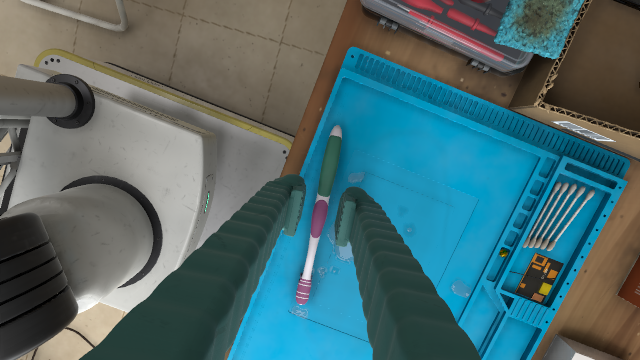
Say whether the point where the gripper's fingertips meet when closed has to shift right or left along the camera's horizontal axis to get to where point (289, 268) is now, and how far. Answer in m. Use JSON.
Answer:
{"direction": "left", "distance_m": 0.033}

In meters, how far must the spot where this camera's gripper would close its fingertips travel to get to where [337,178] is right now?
0.06

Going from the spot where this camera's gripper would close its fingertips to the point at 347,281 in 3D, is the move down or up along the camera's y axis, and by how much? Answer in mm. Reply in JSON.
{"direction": "down", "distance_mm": 82}

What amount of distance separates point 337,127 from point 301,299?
0.18 meters

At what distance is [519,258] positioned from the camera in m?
0.36

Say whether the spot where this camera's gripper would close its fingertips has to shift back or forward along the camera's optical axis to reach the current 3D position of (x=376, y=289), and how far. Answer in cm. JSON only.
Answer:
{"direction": "back", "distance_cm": 15.4}

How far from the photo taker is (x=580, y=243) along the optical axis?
35.2 cm

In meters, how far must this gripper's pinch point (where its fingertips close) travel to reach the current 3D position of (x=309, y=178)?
0.06

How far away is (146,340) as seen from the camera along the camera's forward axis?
0.254ft

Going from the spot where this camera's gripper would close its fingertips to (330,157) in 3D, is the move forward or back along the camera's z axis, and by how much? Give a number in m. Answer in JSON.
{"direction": "forward", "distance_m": 0.031}

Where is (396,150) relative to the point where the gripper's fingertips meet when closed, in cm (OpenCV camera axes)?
(7.6, -5.4, 4.2)

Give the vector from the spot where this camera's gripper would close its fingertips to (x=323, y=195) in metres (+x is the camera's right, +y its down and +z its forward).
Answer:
(0.003, -0.010, 0.035)

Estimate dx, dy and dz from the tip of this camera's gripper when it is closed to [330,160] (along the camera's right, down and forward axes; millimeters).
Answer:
(10, -44, 31)

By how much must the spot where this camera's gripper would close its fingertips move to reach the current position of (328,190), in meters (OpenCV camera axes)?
(0.008, -0.015, 0.035)

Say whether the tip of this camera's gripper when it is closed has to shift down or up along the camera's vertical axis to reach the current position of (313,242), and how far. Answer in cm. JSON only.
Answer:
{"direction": "down", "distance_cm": 3.6}

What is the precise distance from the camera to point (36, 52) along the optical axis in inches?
42.15

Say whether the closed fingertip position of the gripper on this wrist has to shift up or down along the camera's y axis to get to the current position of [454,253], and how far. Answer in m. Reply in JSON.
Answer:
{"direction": "down", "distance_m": 0.051}

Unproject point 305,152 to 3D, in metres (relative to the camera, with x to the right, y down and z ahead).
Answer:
(-0.015, -0.028, 0.350)
